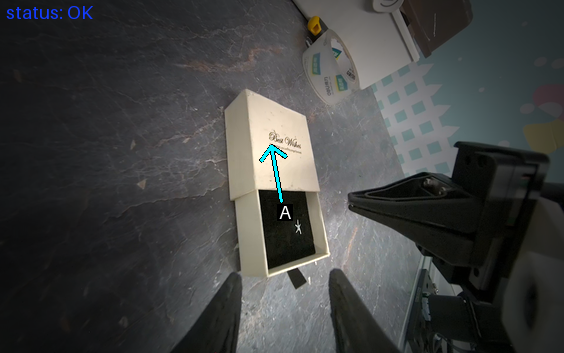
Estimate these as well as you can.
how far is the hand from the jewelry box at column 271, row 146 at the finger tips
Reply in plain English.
Straight-line range from the fingertips to the jewelry box at column 271, row 146: 96 millimetres.

